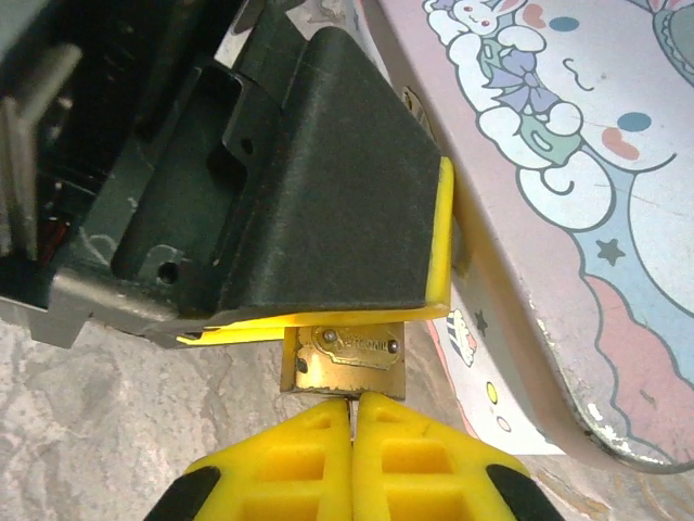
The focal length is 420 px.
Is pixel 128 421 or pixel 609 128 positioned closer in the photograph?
pixel 609 128

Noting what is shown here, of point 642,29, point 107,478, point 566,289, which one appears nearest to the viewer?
point 566,289

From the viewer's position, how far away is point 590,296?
0.08m

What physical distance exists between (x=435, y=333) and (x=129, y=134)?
0.13 meters

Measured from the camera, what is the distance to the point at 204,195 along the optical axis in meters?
0.07

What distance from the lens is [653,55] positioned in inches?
4.32

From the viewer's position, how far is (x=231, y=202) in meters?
0.07

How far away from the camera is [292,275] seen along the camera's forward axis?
0.06 m

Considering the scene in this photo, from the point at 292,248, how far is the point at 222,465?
0.04 meters

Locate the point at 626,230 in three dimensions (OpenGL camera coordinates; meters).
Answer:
(0.059, 0.006, -0.090)

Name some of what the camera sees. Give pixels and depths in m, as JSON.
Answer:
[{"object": "brass padlock", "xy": [345, 361], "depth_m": 0.091}, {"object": "pastel cartoon tin", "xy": [564, 163], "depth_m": 0.095}, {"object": "key", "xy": [350, 403], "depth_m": 0.089}]

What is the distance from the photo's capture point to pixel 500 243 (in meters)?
0.09

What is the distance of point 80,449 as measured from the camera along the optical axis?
152mm

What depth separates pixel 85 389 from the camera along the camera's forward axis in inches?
6.35

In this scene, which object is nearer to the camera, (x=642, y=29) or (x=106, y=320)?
(x=106, y=320)

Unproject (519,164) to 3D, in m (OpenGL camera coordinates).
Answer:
(0.038, 0.022, -0.094)

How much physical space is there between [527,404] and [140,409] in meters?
0.14

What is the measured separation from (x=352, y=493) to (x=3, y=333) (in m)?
0.18
